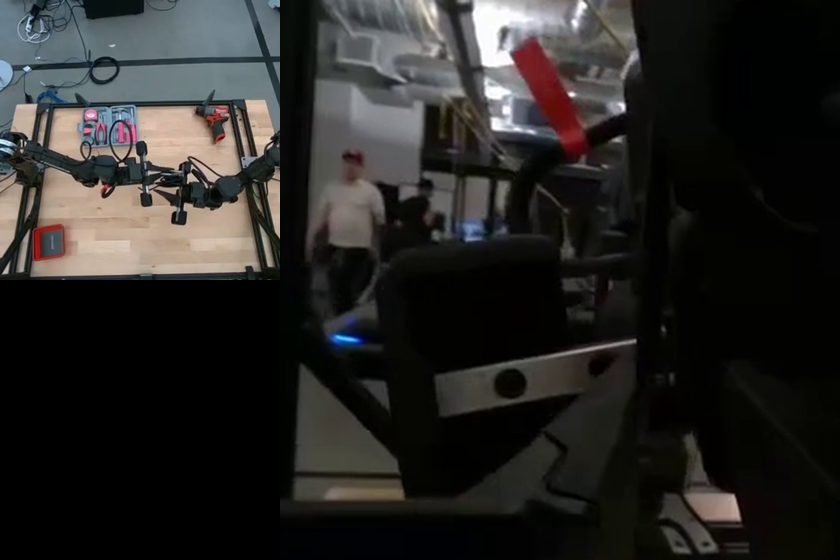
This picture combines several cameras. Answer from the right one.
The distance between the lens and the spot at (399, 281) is 4.7in.
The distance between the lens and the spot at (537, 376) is 4.9in.
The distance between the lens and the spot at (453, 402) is 4.7in.
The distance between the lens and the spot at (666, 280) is 4.7in.
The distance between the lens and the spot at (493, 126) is 194.6in.
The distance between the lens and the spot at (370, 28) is 200.4in.
